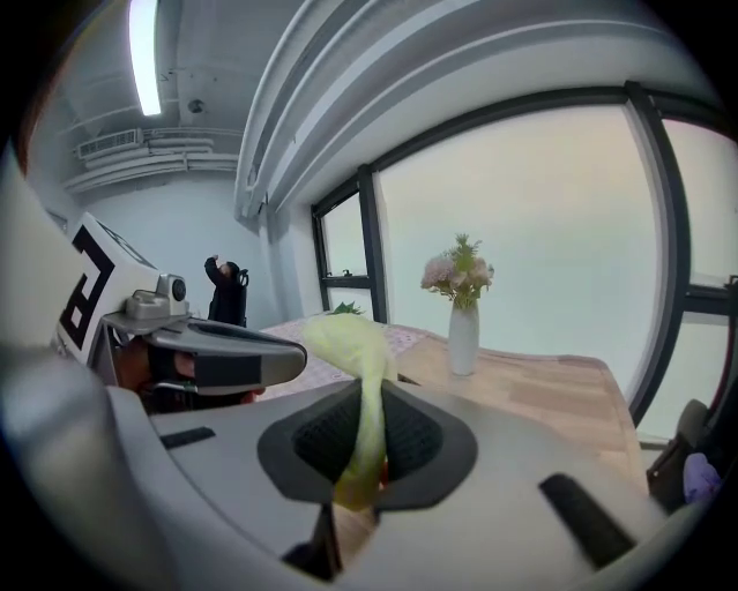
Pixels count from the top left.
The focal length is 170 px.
What distance separates the vase near (464, 337) from the camera? No need to be exact. Reply in plain English. -> Somewhere near 35 centimeters.
How far does the spot at (221, 227) lie from the point of view of this shot? No need to be exact. Reply in plain English. -> Depth: 199 centimeters.
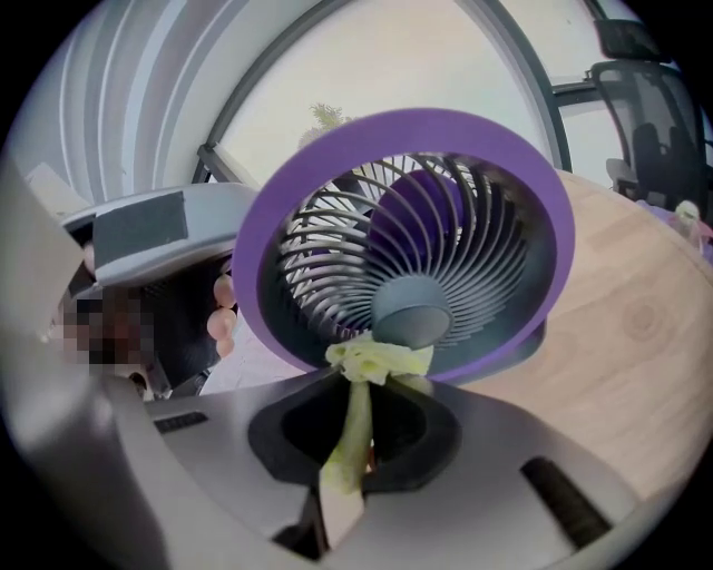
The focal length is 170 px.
What distance separates the cloth near (373, 360) from the camera? No need to be exact. Reply in plain English. -> Somewhere near 10 centimeters.
How far does the spot at (441, 372) lie from the point of view of this shot? No need to be exact. Reply in plain English. -> Depth: 11 centimeters.
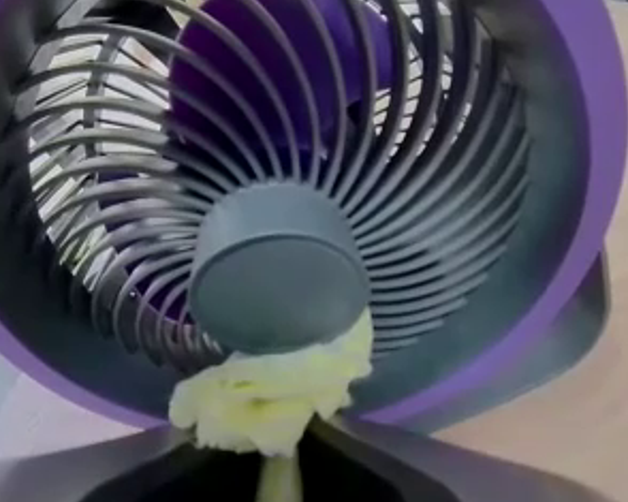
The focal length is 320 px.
What distance separates the spot at (509, 471) from the camera? No need to be exact. Reply in plain English. -> Somewhere near 6 centimeters.
How far does the cloth near (263, 391) lie from the point of view of this shot? No need to be exact. Reply in plain English. -> Depth: 10 centimeters.
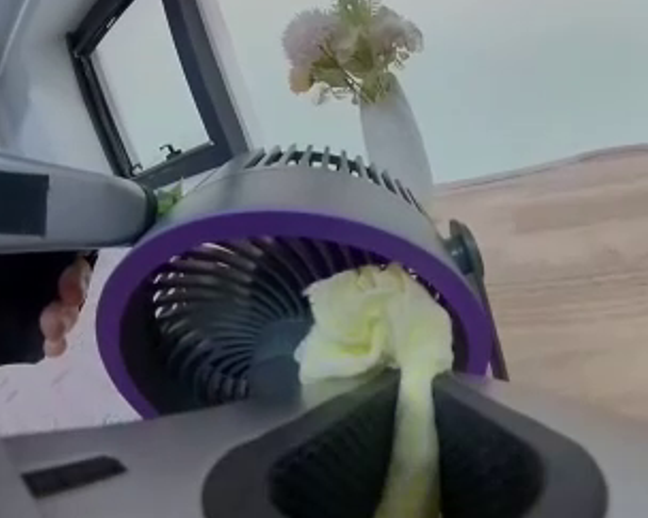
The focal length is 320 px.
What distance separates the yellow-green cloth near (369, 335) from the camera? No need to be exact. Reply in plain English. -> Somewhere near 11 centimeters.
How far does the spot at (544, 229) lie from the point of view of this shot? No need to be exact. Reply in plain English. -> Depth: 29 centimeters.
